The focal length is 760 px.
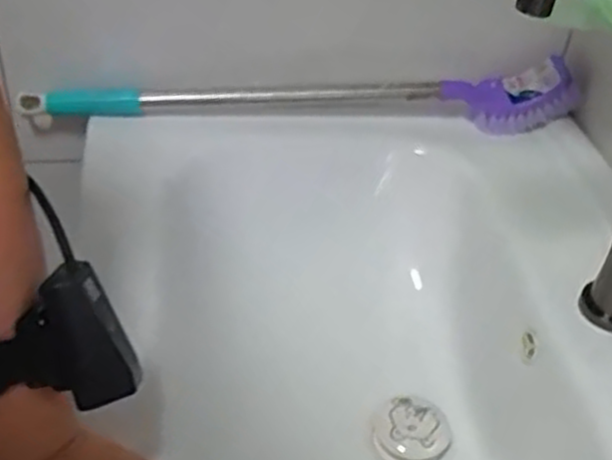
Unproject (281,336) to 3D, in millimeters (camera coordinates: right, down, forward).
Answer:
(-23, 100, 715)

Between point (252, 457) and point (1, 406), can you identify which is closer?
point (1, 406)

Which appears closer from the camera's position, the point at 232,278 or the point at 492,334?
the point at 492,334

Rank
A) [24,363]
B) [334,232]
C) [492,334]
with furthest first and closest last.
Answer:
1. [334,232]
2. [492,334]
3. [24,363]

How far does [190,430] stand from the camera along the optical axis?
0.683 metres

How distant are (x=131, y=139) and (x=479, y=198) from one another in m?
0.348

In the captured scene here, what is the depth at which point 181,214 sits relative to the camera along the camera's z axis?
0.756 m

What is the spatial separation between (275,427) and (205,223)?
210 millimetres

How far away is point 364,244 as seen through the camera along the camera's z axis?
72.3cm

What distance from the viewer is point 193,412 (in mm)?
690

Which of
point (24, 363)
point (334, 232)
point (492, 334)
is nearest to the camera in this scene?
point (24, 363)

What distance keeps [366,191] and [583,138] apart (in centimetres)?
23.5

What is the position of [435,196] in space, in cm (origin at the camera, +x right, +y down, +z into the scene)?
(12.5, -3.3, 72.7)

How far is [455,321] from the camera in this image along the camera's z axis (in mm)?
676

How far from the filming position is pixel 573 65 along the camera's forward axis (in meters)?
0.763

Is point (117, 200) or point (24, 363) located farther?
point (117, 200)

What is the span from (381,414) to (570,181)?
28.2cm

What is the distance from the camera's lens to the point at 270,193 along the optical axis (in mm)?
754

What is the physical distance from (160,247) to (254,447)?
0.212 m

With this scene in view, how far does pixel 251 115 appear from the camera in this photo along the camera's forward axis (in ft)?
2.533

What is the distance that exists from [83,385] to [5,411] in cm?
4.6

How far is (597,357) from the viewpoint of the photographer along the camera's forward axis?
586 millimetres

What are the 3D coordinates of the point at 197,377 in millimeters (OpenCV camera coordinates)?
(-99, 136, 706)
